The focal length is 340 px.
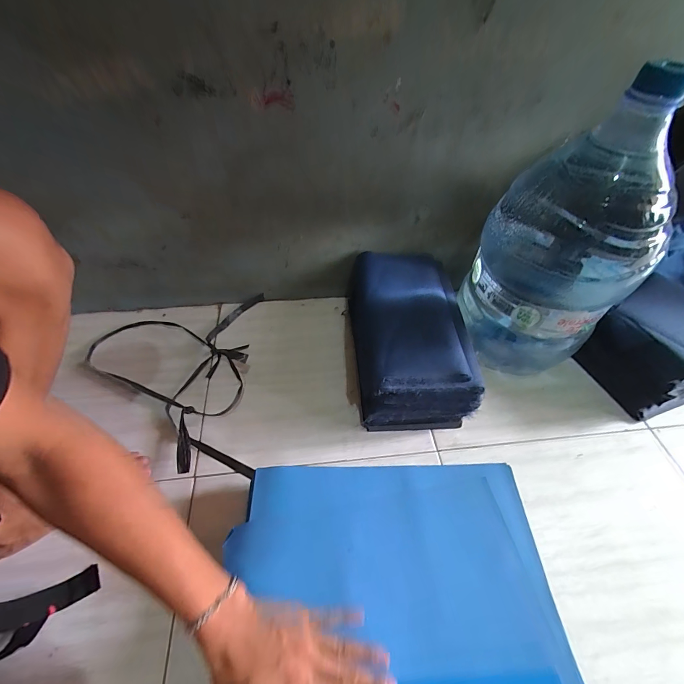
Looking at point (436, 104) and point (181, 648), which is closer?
point (181, 648)

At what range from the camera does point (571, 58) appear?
49.2 cm

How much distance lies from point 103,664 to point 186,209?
655 millimetres

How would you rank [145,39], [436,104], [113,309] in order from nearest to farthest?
[145,39]
[436,104]
[113,309]

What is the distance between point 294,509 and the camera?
17.60 inches

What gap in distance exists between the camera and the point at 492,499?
0.456 meters

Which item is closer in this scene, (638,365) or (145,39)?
(145,39)

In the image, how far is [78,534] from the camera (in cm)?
28.5

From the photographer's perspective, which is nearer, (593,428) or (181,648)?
(181,648)

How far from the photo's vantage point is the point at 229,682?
0.288 m

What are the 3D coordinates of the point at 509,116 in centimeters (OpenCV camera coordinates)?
(26.6, -35.7, 53.2)

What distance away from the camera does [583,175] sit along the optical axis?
1.416ft

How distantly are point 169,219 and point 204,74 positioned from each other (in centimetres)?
24.3

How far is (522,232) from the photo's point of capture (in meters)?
0.482

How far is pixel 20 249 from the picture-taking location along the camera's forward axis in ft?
0.877

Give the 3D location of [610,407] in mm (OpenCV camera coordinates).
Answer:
(508, 124, 634)

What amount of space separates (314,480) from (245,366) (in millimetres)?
289

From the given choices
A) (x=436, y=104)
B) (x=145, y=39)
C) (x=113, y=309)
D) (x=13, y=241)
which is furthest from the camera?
(x=113, y=309)

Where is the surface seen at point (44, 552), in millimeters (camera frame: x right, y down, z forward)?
(-407, 287, 458)

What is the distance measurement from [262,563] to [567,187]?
616 millimetres

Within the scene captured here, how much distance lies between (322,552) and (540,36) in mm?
734

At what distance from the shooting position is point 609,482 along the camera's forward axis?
546 millimetres

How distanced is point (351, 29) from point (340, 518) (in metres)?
0.615
